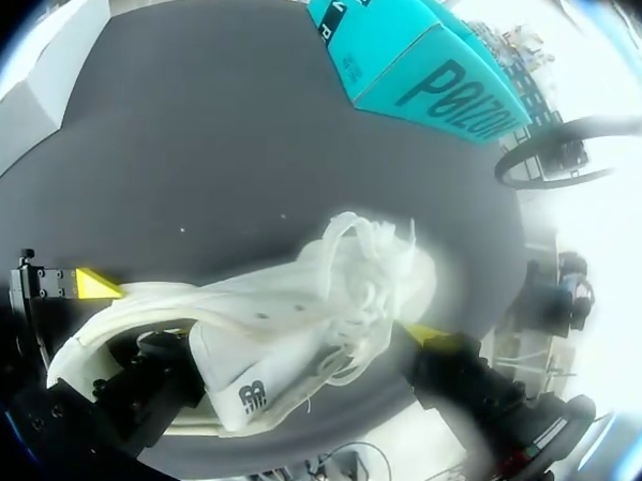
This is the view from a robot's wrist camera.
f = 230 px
[INFO] 3D distance between the surface at (263,165) and the surface at (127,289): 6.2 in
[INFO] the surface at (125,170) camera depth: 5.3 in
[INFO] far object the surface at (404,215) vs the surface at (127,289): The surface at (404,215)
[INFO] depth order the surface at (224,270) vs the surface at (459,103) - farther: The surface at (459,103)
[INFO] the surface at (459,103) ↔ the surface at (404,215) distance: 7.7 in
[INFO] the surface at (263,165) distance from lens: 7.4 in
[INFO] lens-to-surface at (298,81) distance: 8.5 in
